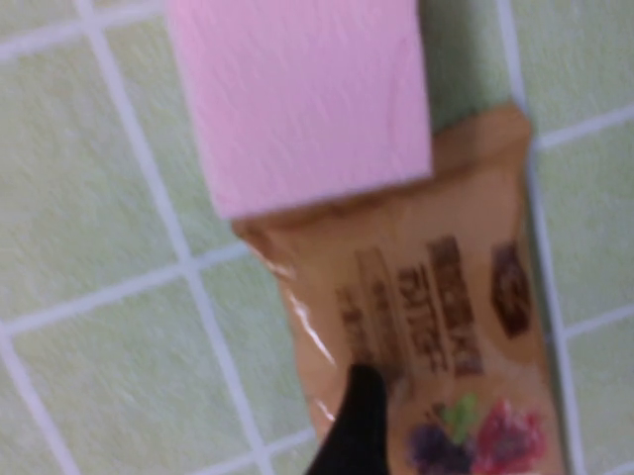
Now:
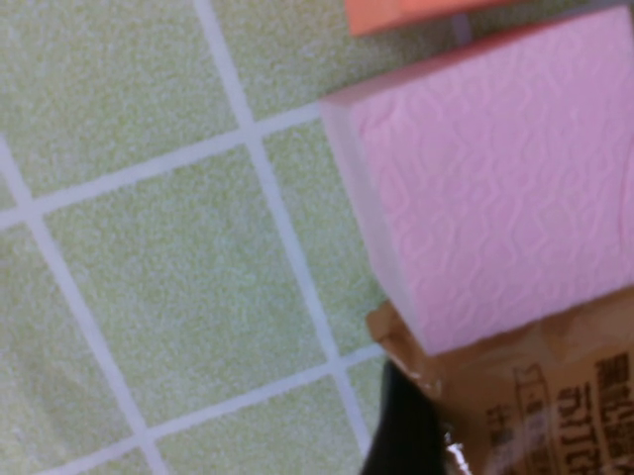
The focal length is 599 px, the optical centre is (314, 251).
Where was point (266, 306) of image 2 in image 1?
[116, 202]
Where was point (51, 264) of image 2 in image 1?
out of view
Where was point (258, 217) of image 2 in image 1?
[102, 110]
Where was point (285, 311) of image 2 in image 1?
[135, 208]
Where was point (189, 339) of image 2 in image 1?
[38, 234]
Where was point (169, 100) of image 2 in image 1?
out of view
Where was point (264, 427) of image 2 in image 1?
[118, 326]
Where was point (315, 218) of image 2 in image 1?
[161, 114]
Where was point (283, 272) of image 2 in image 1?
[131, 168]
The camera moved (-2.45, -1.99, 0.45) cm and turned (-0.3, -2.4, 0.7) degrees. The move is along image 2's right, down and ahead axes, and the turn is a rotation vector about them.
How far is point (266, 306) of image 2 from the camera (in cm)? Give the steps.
In image 1: (116, 202)
Lens distortion: small
Corrected for the turn = (116, 202) rotated by (0.3, 2.4, -0.7) degrees = (143, 202)
Disparity in x = 143 - 266 = -123 px
Pixels from centre = 143 - 314 = -171 px
Depth = (focal length * move right - pixels from centre * move ahead) / disparity = (599 * (-2.45) - (-171) * 0.45) / (-123) = (-1467.55 - (-76.95)) / (-123) = -1390.6 / (-123) = 11.3 cm
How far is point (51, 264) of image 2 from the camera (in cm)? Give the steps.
In image 1: out of view, so can't triangulate
Depth ~ 10.6 cm
